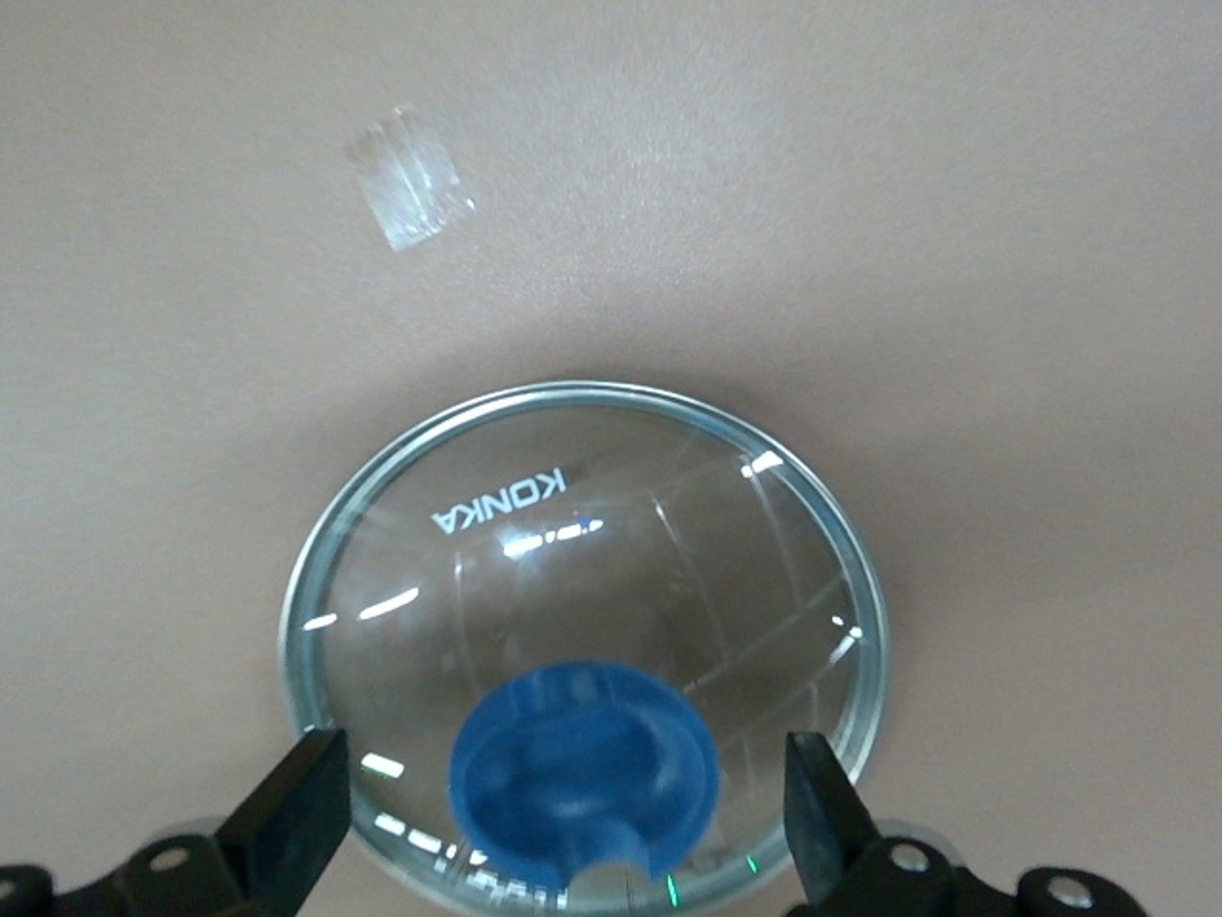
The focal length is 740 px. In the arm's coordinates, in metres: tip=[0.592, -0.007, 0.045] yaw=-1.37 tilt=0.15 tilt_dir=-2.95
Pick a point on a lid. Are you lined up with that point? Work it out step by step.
Lid: pixel (573, 554)
Spot straight below the gripper: (574, 703)
Error right in the picture ≈ -0.001 m
Error up in the picture ≈ 0.025 m
Picture right, in the arm's axes = (cos(yaw), sin(yaw)) = (cos(-1.37), sin(-1.37)) = (0.199, -0.980)
Picture up, in the arm's axes = (-sin(yaw), cos(yaw)) = (0.980, 0.199)
Move = error right · picture right + error up · picture up = -0.001 · (0.199, -0.980) + 0.025 · (0.980, 0.199) = (0.024, 0.006) m
Goal = tip + move = (0.592, -0.007) + (0.024, 0.006) = (0.616, -0.001) m
Distance to move = √(0.024² + 0.006²) = 0.025 m
Lined up (within 0.02 m)? 0.025 ≥ 0.02, so no
